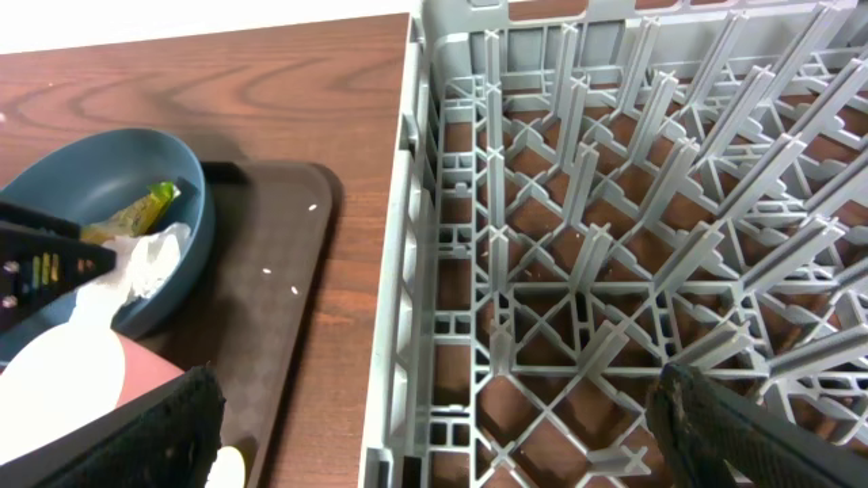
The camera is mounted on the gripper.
Query: If the photo were mistakenly rotated 180 degrees and then flipped left-to-right, which side of centre would the brown tray @ [231, 331] be on, right or left?
Result: left
Query: Would a gripper nudging the yellow-green wrapper @ [130, 222] straight to the image's vertical midline push it right or left?
Result: right
